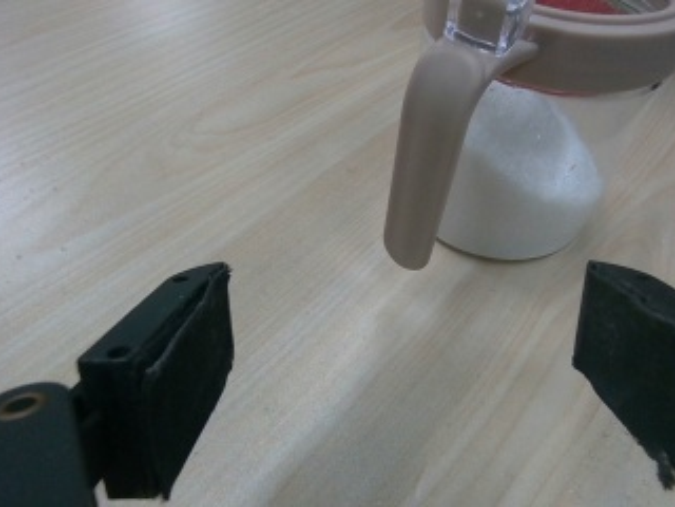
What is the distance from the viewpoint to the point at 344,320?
165 mm

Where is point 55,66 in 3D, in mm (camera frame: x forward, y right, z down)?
(274, -161, -107)

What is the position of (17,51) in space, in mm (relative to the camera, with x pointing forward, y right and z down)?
(283, -189, -119)

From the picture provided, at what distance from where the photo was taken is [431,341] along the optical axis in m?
0.16

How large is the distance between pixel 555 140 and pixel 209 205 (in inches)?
5.47

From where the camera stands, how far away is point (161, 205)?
0.662ft

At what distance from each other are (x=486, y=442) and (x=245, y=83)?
0.22 m

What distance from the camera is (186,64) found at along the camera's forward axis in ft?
0.91

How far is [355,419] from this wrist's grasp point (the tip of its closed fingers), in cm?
5.5

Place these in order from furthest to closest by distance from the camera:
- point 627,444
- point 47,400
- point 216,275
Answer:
1. point 627,444
2. point 216,275
3. point 47,400

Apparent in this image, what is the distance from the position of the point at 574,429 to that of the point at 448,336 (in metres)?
0.05

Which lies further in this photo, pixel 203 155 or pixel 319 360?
pixel 203 155

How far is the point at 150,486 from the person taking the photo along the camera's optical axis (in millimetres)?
69

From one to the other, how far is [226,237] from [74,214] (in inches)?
2.59

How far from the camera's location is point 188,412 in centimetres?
7.7

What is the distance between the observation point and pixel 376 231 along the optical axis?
0.19 meters

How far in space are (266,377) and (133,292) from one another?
0.06m

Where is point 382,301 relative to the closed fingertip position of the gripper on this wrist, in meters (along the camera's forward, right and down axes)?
(0.058, 0.000, 0.010)

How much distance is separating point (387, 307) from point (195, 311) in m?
0.10

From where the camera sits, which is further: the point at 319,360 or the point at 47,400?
the point at 319,360

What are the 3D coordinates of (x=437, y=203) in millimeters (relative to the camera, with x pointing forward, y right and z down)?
(129, 29, -14)

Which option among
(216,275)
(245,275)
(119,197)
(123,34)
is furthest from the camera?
(123,34)

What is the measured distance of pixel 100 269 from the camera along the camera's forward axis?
0.18 metres

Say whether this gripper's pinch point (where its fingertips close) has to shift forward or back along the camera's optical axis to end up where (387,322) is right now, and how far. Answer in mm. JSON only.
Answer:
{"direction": "forward", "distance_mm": 52}

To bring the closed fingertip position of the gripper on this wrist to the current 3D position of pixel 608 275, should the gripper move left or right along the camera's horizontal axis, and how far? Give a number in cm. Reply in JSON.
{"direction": "right", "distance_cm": 3.5}

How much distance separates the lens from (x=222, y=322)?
0.09 m

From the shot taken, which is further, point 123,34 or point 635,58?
point 123,34
